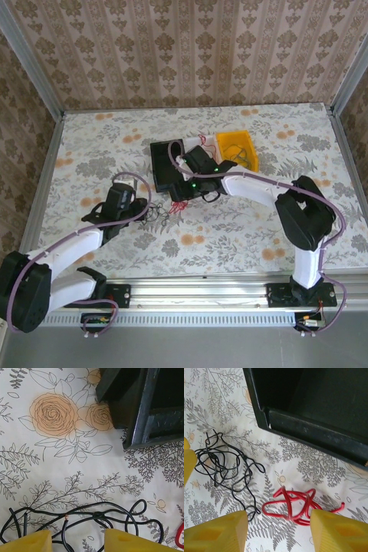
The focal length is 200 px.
<question>How far to go forward till I'm level with the black bin seen at (166, 387)? In centimeters, please. No need to be exact. Return JSON.</question>
<answer>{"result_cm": 15}</answer>
<question>how far left-right is the black bin seen at (166, 387) relative to the hand
In centimeters, please. No need to be exact. Return JSON. Count right as positive.</question>
<answer>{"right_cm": 9}</answer>
<question>Give the vertical distance between the gripper's pointing direction and the black bin seen at (166, 387) in the hand-mounted camera view. In centimeters, please. No need to be exact. Return JSON. Count down as positive.</question>
<answer>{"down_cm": -5}</answer>
